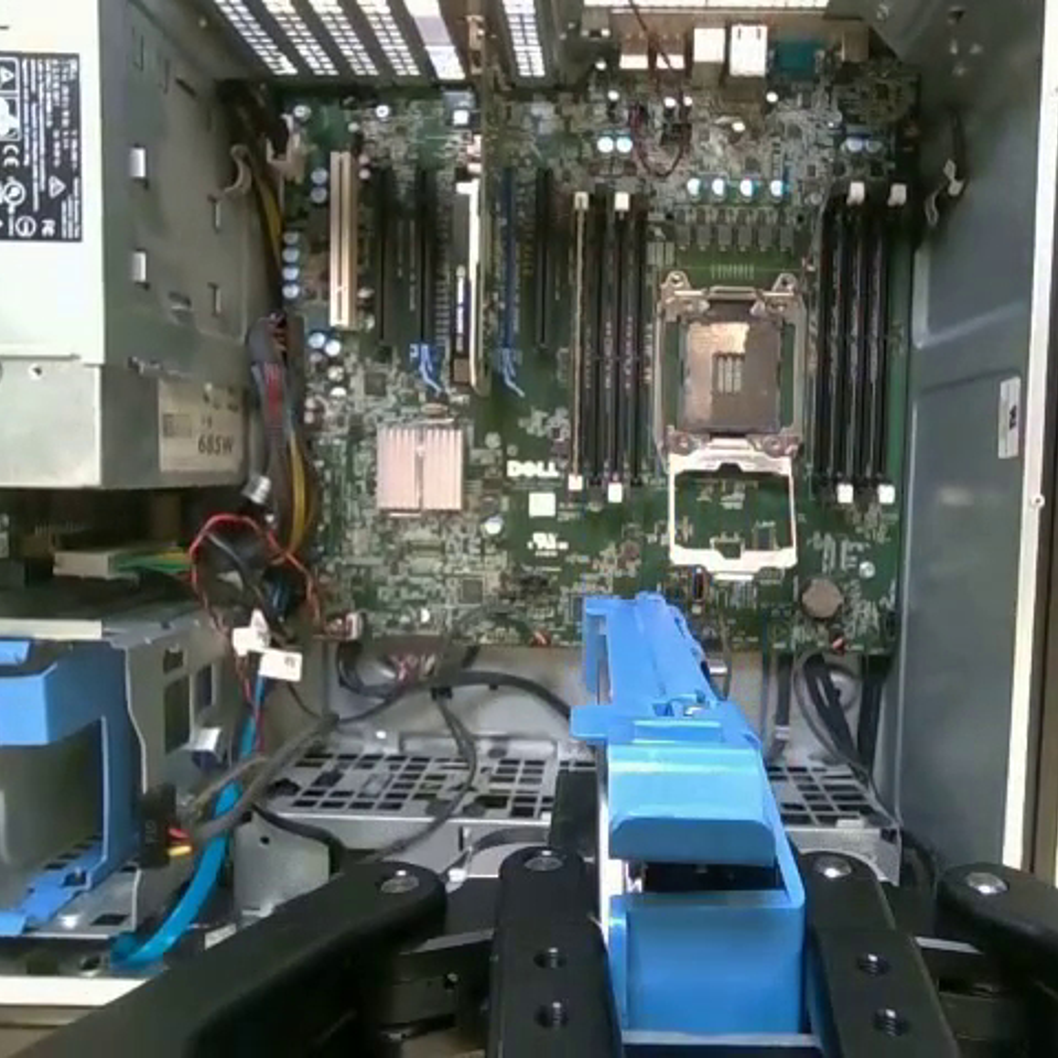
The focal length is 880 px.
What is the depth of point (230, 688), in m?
0.41
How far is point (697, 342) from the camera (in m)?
0.45
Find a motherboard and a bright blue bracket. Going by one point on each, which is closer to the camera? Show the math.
Motherboard: pixel (602, 314), depth ≈ 44.7 cm
Bright blue bracket: pixel (706, 964), depth ≈ 9.9 cm
Compare the depths: 9.9 < 44.7
Closer: bright blue bracket
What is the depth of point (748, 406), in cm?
45.0
